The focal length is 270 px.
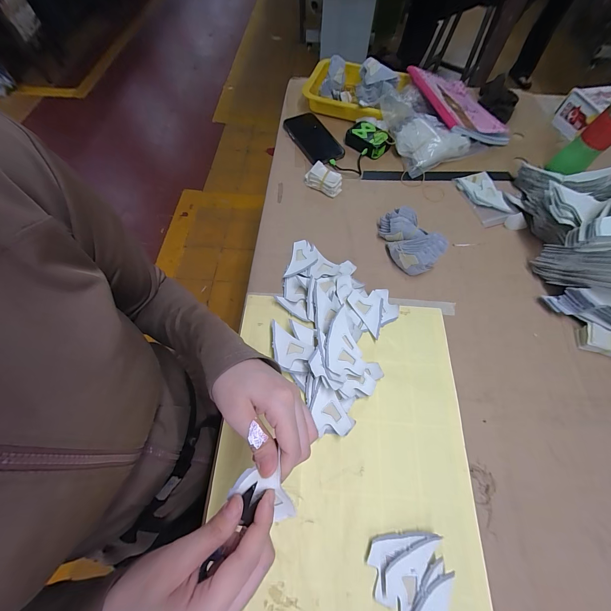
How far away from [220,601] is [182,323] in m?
0.23

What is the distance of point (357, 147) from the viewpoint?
0.59 m

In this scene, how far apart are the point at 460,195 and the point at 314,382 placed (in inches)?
18.35

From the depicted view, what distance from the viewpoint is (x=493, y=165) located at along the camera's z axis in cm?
57.2

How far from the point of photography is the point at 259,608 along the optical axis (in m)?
0.28

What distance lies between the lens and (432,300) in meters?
0.45

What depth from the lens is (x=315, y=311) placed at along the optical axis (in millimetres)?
423

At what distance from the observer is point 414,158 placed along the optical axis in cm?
55.9

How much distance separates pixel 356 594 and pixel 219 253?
1.29 metres

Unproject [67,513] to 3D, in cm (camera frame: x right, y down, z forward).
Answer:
(-17.0, 14.9, 19.6)

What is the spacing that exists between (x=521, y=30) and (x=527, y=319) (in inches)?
96.12

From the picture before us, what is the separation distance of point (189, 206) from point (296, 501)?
1490mm

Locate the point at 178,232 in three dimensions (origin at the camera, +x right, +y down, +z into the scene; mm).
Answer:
(-644, -369, 1389)

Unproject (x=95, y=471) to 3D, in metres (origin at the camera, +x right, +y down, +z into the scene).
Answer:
(-0.161, 0.127, 0.210)

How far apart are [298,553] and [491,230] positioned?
1.915ft

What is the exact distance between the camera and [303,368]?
37.9cm

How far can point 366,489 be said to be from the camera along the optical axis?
331 millimetres

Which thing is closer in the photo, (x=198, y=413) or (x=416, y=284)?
(x=198, y=413)

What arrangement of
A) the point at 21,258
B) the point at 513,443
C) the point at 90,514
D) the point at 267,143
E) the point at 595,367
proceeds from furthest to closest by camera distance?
the point at 267,143
the point at 595,367
the point at 513,443
the point at 90,514
the point at 21,258

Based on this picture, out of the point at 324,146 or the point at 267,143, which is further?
the point at 267,143

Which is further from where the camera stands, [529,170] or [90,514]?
[529,170]

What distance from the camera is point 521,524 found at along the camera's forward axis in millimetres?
313

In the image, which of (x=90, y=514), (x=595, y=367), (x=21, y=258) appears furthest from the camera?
(x=595, y=367)
